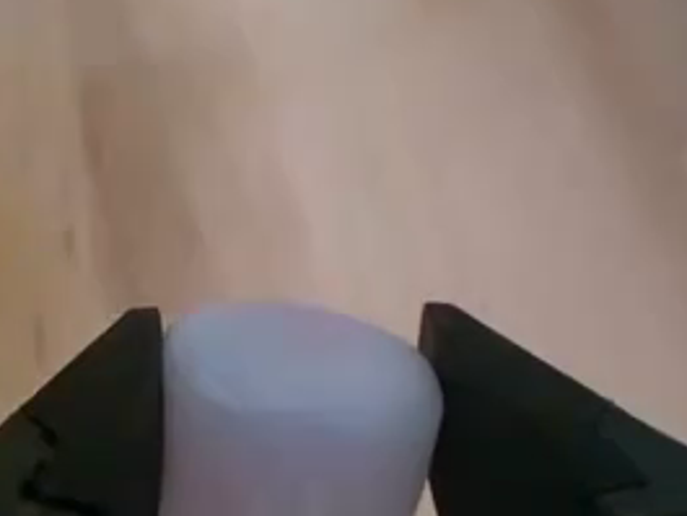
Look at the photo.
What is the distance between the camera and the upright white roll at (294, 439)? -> 8.4 cm.
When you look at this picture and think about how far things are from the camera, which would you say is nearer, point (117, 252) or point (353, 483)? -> Point (353, 483).
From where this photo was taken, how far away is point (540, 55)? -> 22.4 cm.
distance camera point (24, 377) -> 18.5 cm.
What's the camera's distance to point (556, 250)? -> 20.5 cm.
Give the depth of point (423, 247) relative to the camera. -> 20.3 cm.
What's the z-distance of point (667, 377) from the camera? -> 19.6 cm.
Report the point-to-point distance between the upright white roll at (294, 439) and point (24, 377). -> 12.3 cm.
